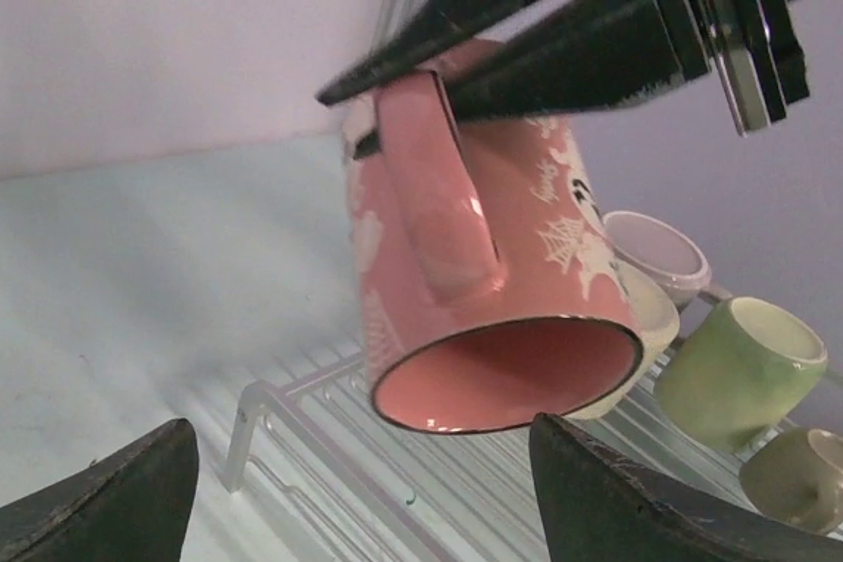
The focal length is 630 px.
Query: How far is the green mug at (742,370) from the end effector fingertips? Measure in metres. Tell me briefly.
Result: The distance from the fingertips to the green mug at (742,370) is 0.382 metres.
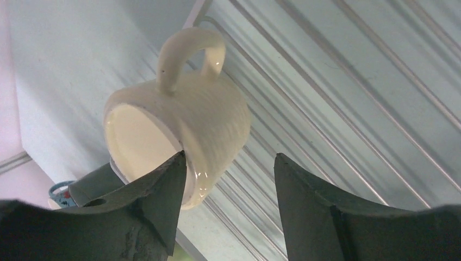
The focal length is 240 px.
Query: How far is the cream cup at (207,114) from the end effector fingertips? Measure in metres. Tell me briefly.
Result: The distance from the fingertips to the cream cup at (207,114) is 0.036 metres.
